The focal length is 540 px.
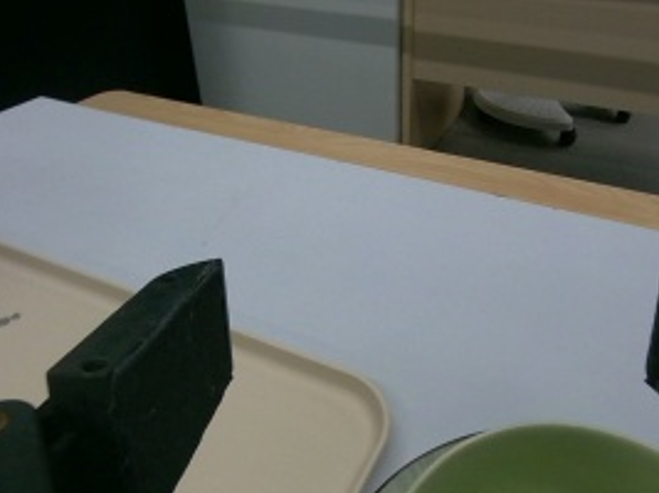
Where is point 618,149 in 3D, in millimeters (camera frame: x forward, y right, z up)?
(1690, 962, 326)

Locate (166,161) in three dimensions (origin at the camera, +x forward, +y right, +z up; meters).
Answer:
(0.525, -0.151, 0.080)

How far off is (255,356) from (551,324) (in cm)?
17.7

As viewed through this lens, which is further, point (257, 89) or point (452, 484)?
point (257, 89)

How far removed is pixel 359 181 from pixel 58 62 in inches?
43.30

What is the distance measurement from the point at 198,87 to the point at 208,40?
0.158 meters

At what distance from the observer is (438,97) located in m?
1.712

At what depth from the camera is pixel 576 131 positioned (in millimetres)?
1808

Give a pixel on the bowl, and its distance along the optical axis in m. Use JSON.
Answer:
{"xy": [573, 486], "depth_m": 0.185}

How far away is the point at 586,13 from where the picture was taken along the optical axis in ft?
3.894

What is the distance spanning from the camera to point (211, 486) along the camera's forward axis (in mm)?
247

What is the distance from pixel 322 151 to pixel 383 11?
0.965 meters

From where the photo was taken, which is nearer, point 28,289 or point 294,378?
point 294,378

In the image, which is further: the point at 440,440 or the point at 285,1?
the point at 285,1

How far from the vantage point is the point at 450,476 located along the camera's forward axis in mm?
176

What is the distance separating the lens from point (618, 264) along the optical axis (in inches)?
13.93

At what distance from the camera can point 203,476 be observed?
9.91 inches

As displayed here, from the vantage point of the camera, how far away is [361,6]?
4.562ft
